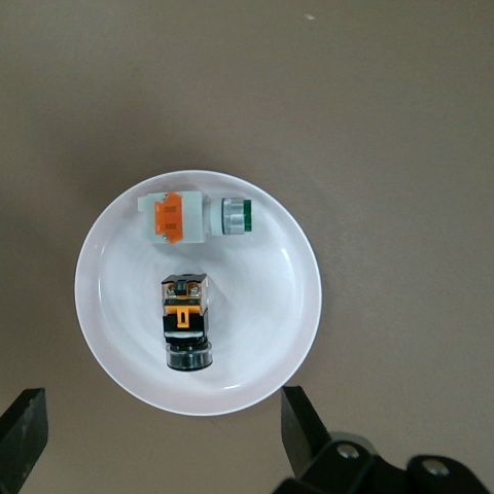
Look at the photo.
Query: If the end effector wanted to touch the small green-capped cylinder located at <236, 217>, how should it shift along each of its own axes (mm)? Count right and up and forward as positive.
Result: (44, 68, 119)
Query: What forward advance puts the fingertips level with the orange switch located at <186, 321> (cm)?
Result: 11.5
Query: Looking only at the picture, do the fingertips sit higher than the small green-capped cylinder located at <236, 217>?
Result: no
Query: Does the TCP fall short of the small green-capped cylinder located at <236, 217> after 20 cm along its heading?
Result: no
